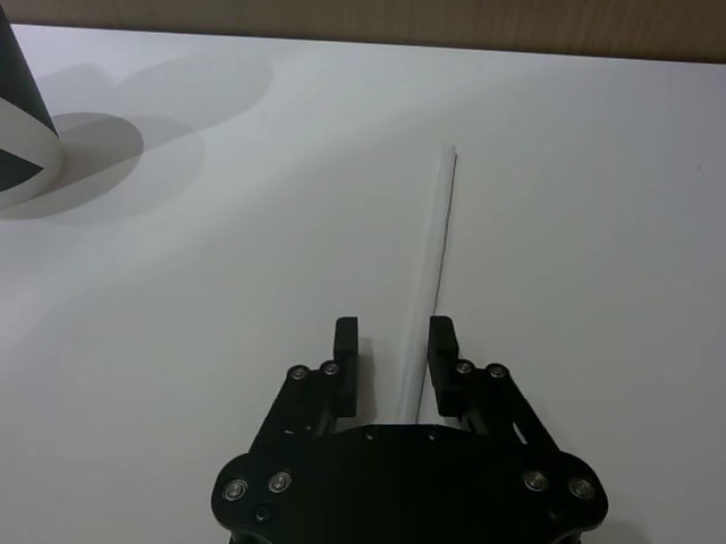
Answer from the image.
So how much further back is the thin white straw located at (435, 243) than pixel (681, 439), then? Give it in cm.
5.8 centimetres
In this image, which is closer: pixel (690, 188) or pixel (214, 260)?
pixel (214, 260)
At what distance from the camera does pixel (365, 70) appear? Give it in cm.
31.8 centimetres
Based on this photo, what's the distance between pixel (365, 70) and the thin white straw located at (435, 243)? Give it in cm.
16.3 centimetres
